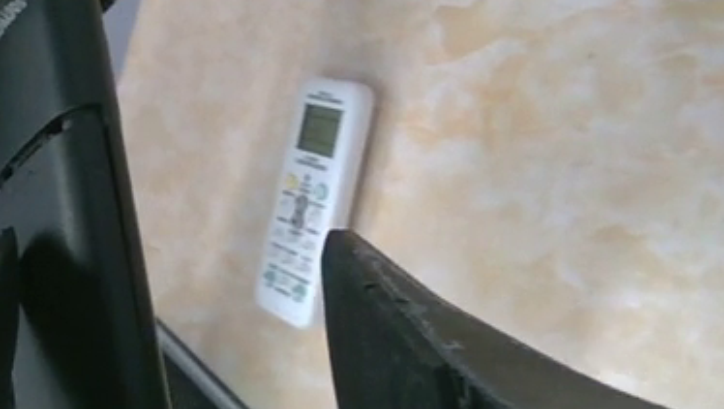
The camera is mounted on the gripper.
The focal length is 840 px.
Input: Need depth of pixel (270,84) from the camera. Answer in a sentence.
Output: It's about 51.5 cm away.
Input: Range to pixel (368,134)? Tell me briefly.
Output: 45.1 cm or so.
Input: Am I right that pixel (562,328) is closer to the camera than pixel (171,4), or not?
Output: Yes.
